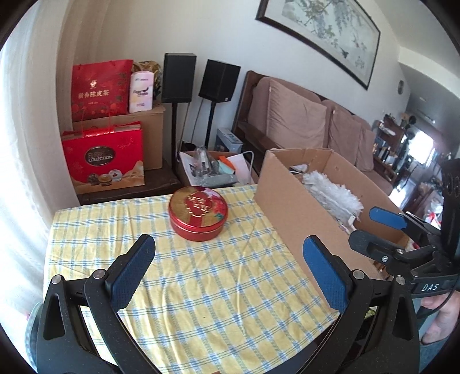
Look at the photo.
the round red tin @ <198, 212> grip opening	10.8 cm.
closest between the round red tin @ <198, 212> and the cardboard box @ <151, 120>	The round red tin.
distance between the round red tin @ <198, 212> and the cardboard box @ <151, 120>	48.0 cm.
